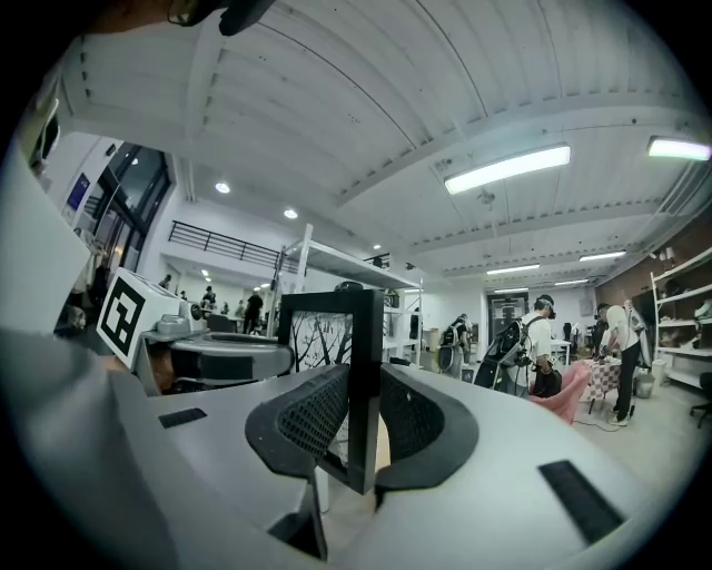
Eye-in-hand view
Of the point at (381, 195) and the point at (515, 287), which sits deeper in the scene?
the point at (515, 287)

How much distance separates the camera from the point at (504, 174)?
1.06 m

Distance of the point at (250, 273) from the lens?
6.37 m

